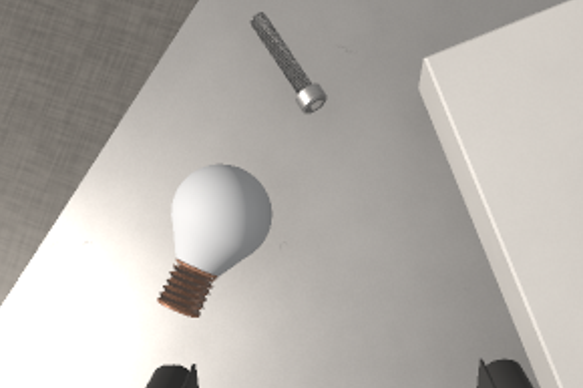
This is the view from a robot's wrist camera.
The gripper tips — how far from the bolt near <288, 65>, in inches?
3.9 in
Approach-axis distance from fingertips to the bulb near <214, 232>, please. (Unit: inches)
0.2 in
Can you confirm the jaws are lined up with the bulb near <214, 232> to within 1.1 in? (yes/no)
no
Is the surface at <123, 115> at a distance of less than 10 in from the tips of the gripper fingers? (yes/no)
yes
If we only count the gripper's forward direction, how far is the surface at <45, 53> from the fingertips, in inches?
2.6 in
From the wrist cam's point of view, where is the surface at <45, 53> relative to the gripper's aim, horizontally and vertically, in inches?
left: 4.0 in, up: 3.5 in
